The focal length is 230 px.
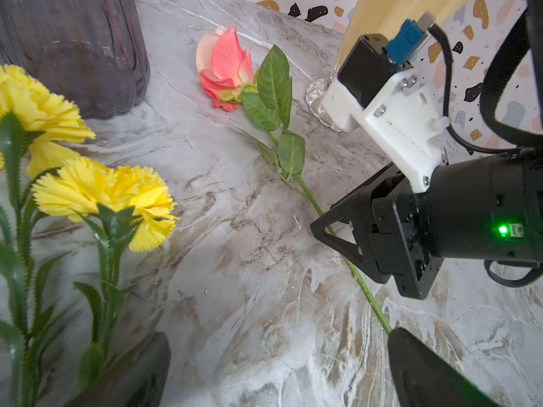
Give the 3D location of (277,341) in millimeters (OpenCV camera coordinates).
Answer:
(5, 102, 177)

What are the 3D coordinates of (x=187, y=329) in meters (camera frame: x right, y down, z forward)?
(-0.059, 0.083, 0.161)

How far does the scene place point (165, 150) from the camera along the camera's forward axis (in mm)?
217

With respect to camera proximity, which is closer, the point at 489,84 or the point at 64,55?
the point at 489,84

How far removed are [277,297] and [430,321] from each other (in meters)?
0.183

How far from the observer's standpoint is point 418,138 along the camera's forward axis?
0.442 ft

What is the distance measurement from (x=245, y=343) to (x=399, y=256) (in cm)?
12.4

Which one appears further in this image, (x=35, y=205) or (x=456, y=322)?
(x=456, y=322)

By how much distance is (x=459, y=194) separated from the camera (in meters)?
0.120

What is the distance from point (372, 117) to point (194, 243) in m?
0.155

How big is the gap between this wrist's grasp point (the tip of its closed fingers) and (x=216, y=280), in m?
0.100

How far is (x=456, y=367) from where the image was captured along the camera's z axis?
0.228 metres

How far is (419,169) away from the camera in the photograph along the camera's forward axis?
131 mm

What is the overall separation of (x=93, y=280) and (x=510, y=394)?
0.421 meters

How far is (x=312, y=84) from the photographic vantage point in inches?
13.46

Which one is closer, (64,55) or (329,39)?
(64,55)

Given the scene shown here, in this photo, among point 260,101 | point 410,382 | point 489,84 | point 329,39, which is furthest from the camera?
point 329,39

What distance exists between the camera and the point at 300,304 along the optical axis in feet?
0.648

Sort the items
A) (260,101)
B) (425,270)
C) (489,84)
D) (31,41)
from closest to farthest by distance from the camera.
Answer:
(489,84) < (425,270) < (31,41) < (260,101)

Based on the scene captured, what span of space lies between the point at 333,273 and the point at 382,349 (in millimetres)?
78

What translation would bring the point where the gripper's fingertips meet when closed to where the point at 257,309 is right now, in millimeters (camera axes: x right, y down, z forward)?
(-14, 27, 89)

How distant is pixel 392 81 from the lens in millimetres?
122

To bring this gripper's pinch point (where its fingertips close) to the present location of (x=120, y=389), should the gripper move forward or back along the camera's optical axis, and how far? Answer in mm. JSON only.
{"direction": "back", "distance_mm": 27}

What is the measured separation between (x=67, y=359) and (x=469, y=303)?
399 mm

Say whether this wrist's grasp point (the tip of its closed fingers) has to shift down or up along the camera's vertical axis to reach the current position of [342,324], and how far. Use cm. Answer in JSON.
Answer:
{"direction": "down", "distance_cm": 5.0}

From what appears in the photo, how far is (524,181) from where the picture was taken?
3.99 inches

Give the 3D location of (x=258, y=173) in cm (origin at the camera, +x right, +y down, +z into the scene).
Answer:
(-1.4, -2.9, 24.5)
